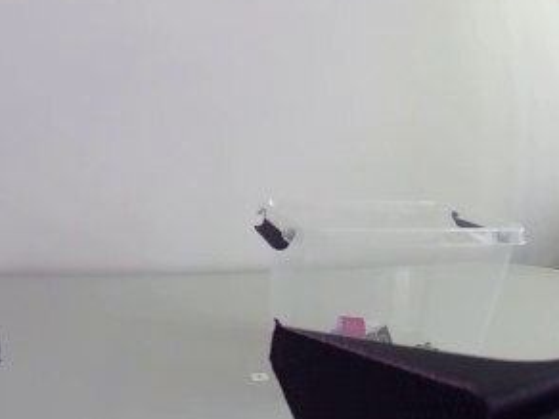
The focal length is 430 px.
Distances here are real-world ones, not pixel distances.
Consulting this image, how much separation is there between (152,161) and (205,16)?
0.289 metres

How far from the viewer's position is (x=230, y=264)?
82.9cm

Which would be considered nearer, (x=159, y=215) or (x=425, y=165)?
(x=159, y=215)

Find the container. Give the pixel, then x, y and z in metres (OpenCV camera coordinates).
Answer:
[458, 240], at (0.180, 0.027, 0.404)

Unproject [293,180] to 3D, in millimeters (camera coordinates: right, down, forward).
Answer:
(29, -55, 843)

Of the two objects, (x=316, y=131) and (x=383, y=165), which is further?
(x=383, y=165)

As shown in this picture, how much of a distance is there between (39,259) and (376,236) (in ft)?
2.030

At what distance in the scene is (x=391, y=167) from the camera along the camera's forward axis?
913 mm

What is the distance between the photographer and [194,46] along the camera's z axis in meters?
0.738

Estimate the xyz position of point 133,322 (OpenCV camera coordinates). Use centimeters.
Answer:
(-19.6, 15.6, 55.6)

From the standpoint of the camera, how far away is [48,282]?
669 millimetres

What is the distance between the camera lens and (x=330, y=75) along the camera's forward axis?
2.737 ft

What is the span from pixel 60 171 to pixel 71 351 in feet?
1.219

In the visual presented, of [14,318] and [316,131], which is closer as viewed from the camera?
[14,318]

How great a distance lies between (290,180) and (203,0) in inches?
14.72

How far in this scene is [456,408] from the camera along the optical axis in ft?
0.181

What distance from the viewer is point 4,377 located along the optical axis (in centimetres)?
36.4

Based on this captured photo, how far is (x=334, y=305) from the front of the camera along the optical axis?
0.398m
